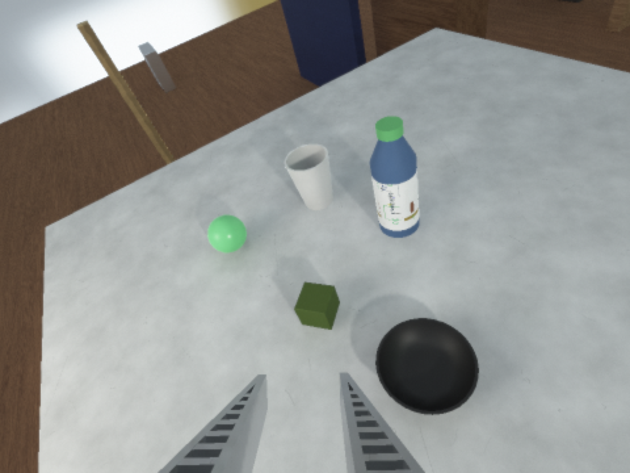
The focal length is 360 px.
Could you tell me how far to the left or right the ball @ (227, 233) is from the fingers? Seen from the wrist camera, the ball @ (227, 233) is offset from the fingertips by 123 millimetres left.
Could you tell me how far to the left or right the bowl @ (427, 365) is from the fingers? Seen from the wrist camera, the bowl @ (427, 365) is offset from the fingertips by 117 millimetres right.
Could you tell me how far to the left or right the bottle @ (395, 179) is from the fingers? Seen from the wrist camera, the bottle @ (395, 179) is offset from the fingertips by 96 millimetres right.
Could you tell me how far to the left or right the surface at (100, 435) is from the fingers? Seen from the wrist camera, the surface at (100, 435) is offset from the fingertips by 239 millimetres left.
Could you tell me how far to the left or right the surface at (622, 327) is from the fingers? Seen from the wrist camera, the surface at (622, 327) is offset from the fingertips by 303 millimetres right.
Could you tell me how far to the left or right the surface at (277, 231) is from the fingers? Seen from the wrist camera, the surface at (277, 231) is offset from the fingertips by 58 millimetres left.
